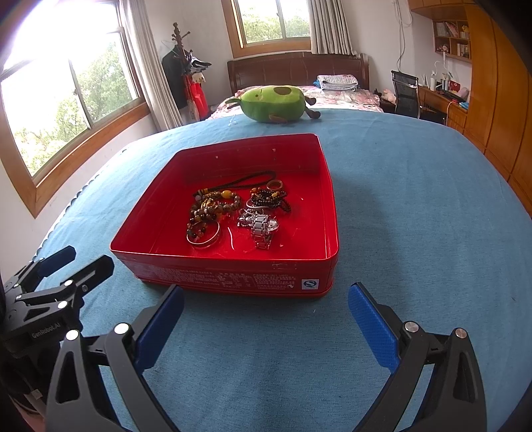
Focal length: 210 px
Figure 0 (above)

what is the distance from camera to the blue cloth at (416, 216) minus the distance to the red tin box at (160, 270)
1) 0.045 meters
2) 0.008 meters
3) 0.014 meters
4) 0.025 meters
1
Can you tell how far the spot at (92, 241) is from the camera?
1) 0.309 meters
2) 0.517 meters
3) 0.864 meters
1
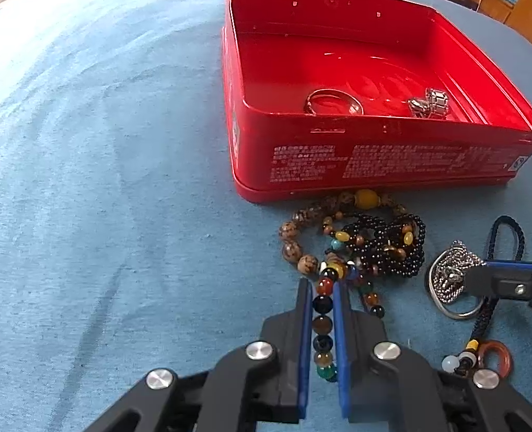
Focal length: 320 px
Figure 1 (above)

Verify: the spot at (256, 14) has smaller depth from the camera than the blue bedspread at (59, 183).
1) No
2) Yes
1
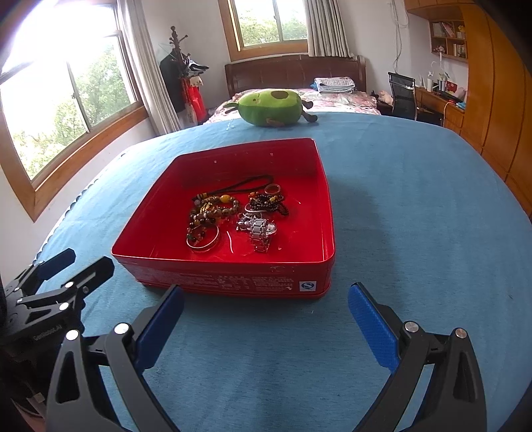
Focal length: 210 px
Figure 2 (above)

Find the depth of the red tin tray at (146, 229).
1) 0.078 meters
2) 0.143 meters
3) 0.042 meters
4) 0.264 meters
4
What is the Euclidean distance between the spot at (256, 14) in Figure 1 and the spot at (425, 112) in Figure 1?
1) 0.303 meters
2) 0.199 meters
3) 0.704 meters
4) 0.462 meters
2
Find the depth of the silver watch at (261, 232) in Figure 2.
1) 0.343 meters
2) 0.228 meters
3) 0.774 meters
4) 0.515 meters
2
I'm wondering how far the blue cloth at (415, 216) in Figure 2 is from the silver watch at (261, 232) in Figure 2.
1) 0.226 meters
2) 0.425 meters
1
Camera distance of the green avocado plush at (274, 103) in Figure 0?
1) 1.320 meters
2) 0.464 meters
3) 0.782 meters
2
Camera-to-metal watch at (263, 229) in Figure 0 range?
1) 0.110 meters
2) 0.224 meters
2
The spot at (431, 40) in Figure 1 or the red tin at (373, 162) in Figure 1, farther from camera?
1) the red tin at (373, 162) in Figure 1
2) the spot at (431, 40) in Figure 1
2
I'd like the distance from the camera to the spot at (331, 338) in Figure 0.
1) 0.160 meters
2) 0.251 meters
1
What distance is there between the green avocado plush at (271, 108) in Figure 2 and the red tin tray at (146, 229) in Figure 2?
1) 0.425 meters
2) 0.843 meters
1
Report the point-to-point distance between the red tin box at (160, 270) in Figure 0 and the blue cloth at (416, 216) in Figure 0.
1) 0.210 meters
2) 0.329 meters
2
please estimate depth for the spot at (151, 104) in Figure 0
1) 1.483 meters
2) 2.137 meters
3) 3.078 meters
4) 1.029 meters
1
